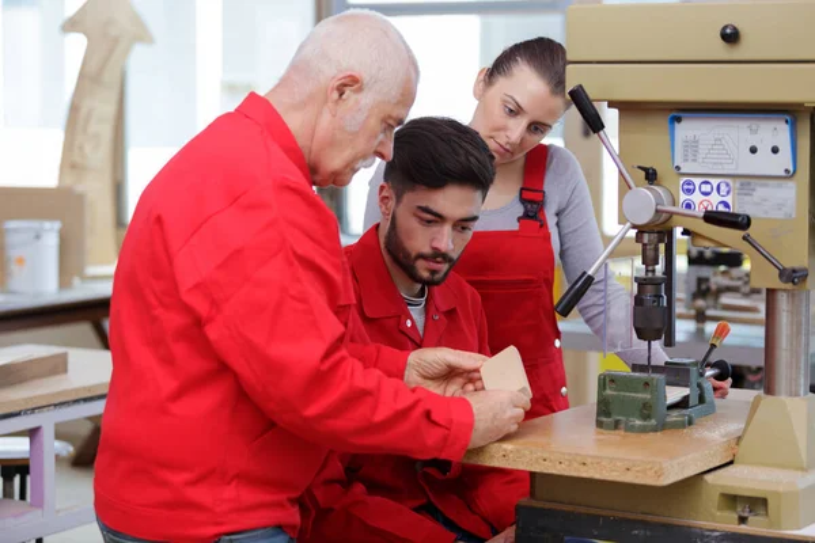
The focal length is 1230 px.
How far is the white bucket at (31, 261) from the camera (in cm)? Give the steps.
Edge pixels: (31, 219), (31, 294)
Physical size: about 30.7 cm
Size in the image = 294 - 219 = 75 px
Depth = focal length * physical size / size in the image = 1230 * 30.7 / 75 = 503.5 cm
